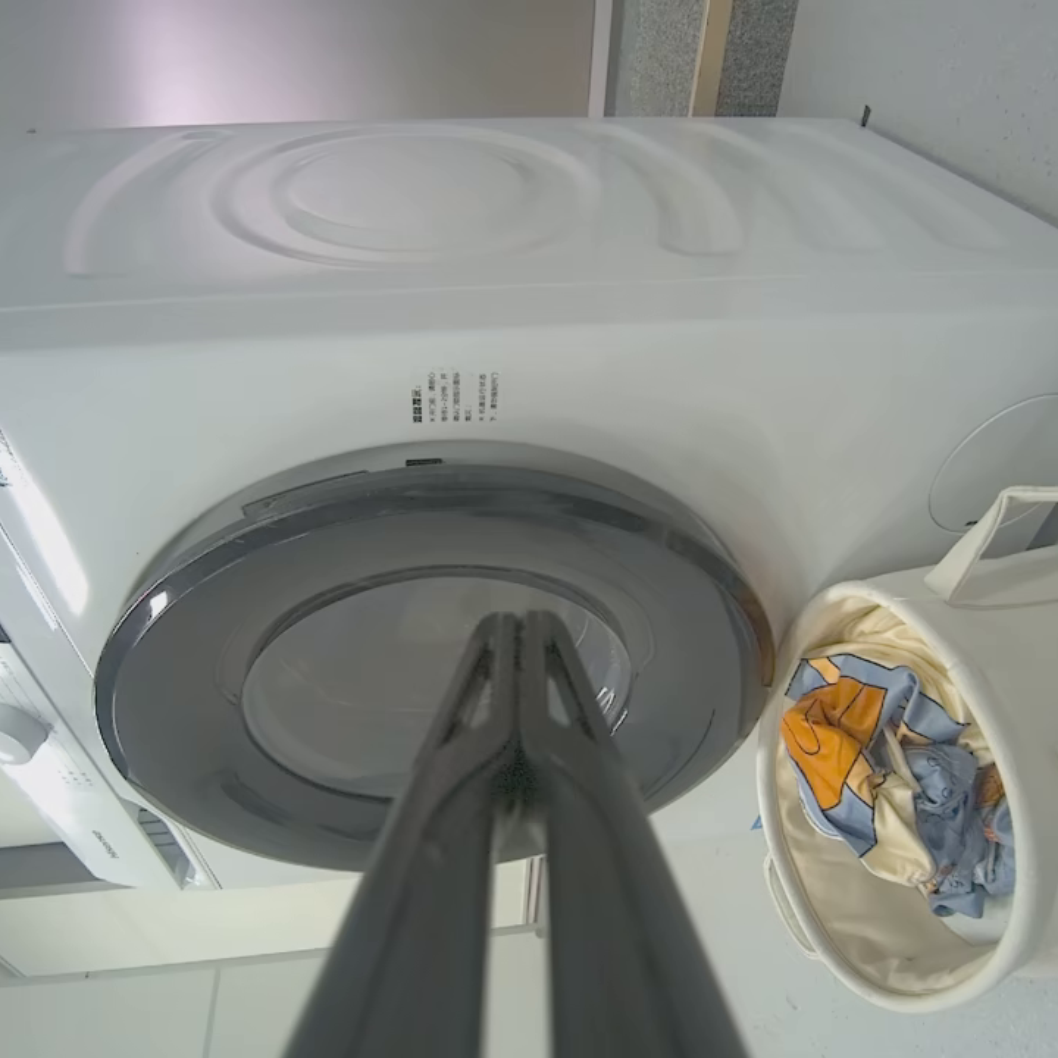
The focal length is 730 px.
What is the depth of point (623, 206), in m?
0.524
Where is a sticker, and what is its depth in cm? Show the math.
Location: (450, 394)
Endpoints: (409, 396), (500, 396)
Apparent span = 500 - 409 = 91 px
Actual span: about 5.0 cm
Distance from the camera = focal length * actual span / apparent span = 730 * 5.0 / 91 = 40.1 cm
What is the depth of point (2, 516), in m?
0.415
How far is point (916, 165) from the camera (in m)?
0.638
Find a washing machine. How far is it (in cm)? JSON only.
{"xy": [241, 398], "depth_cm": 38.2}
